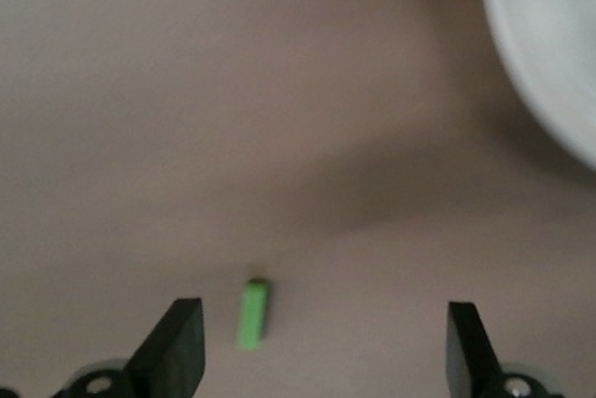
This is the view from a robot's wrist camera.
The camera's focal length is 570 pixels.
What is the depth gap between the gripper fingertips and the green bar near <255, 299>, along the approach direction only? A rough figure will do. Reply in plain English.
The remaining forward travel before the fingers are even with the green bar near <255, 299> is 69 mm.
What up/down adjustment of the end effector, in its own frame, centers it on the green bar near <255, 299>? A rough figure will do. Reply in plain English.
The gripper's vertical error to the green bar near <255, 299>, expressed in its own frame, is 23 mm down.
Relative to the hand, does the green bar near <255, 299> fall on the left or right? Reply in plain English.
Aligning the TCP with the green bar near <255, 299> requires a shift to the left.
